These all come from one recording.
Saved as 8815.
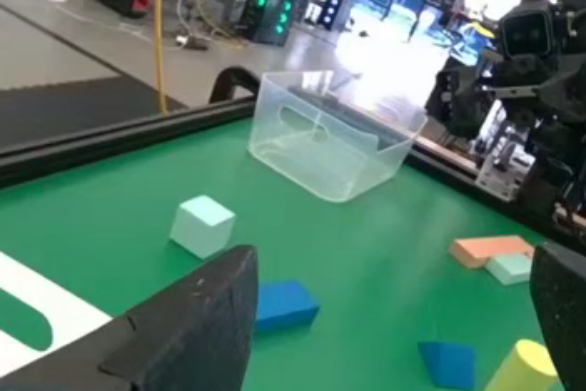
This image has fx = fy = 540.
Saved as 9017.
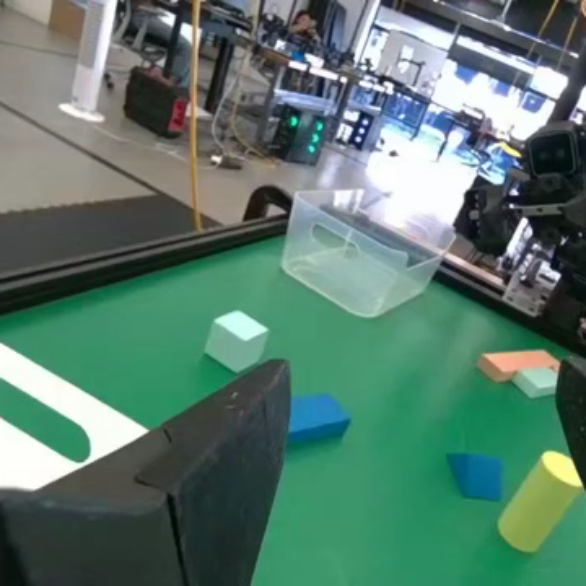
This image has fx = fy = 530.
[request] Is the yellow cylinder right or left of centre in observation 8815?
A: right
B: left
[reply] A: right
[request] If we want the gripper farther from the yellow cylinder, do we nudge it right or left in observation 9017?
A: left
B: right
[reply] A: left
